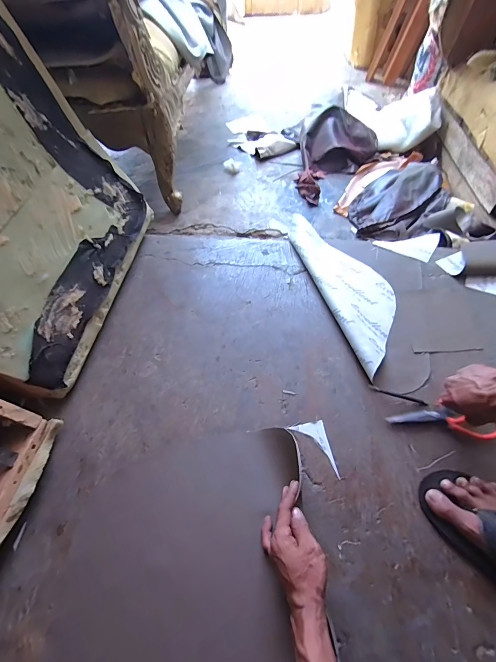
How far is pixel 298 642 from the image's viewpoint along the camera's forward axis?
38.1cm

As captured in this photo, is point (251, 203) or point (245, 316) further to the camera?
point (251, 203)

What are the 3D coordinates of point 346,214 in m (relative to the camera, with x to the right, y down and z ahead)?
(0.329, -0.392, 1.126)

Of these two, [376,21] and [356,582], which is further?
[376,21]

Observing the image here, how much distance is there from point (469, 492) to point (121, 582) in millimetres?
552

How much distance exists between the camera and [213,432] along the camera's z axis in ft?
2.038

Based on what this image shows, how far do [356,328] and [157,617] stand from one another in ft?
1.923

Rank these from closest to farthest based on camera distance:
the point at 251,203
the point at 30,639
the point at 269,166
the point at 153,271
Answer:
the point at 30,639 < the point at 153,271 < the point at 251,203 < the point at 269,166

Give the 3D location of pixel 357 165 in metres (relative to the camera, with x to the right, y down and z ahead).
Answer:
(0.419, -0.633, 1.282)

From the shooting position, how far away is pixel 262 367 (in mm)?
689

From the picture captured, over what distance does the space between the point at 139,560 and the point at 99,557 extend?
0.061 m

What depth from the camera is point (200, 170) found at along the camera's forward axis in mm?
1306

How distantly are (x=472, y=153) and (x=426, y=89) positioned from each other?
41.6 centimetres

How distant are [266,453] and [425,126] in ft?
4.033

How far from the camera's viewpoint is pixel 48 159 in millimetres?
675

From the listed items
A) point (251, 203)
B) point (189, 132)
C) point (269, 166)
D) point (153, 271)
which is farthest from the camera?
point (189, 132)

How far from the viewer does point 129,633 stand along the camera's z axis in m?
0.483

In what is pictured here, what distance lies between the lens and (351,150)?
1.267 m

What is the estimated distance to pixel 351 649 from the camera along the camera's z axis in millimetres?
450

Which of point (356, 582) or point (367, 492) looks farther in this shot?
point (367, 492)

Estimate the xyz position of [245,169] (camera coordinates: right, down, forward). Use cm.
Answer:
(-1.1, -62.8, 131.1)

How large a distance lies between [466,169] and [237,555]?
1.227 metres

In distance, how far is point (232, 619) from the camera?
0.497 m
